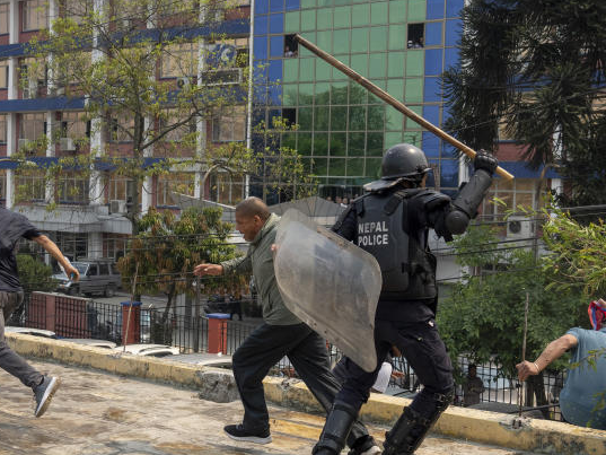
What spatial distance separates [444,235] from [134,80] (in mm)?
23959

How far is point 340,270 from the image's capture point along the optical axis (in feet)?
13.2

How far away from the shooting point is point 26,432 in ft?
17.3

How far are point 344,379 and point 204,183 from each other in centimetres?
3382

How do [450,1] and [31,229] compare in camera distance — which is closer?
[31,229]

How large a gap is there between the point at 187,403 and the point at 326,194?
27805 mm

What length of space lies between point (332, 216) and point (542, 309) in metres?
17.4

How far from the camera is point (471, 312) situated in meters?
14.0

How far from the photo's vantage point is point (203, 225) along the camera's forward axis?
76.0 ft

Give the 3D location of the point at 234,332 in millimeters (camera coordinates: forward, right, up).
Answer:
(23076, -1895, -2910)

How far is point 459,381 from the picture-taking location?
14.4 metres

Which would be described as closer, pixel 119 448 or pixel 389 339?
pixel 389 339

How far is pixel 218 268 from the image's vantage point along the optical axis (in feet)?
17.0

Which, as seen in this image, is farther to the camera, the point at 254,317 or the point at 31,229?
the point at 254,317

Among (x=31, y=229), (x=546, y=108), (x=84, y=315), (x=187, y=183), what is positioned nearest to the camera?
(x=31, y=229)

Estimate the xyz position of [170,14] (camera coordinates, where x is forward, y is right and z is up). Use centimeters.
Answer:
(2807, -435, 705)

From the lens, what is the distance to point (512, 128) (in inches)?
689

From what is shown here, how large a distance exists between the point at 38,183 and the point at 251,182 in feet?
26.6

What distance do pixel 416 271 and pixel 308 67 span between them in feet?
104

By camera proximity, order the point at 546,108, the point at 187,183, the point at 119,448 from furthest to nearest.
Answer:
the point at 187,183 > the point at 546,108 > the point at 119,448

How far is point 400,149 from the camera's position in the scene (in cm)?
425

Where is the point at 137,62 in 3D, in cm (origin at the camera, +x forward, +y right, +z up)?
(2676, -521, 519)

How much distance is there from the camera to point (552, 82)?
1616 cm
